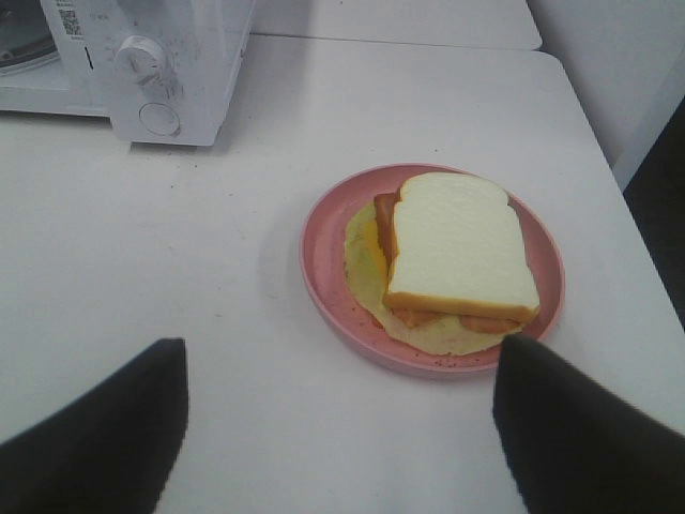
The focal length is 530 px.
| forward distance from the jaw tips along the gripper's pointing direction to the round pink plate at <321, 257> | 30.3 cm. |
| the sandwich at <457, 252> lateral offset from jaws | 9.1 cm to the right. |
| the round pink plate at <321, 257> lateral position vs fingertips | 1.1 cm to the left. |
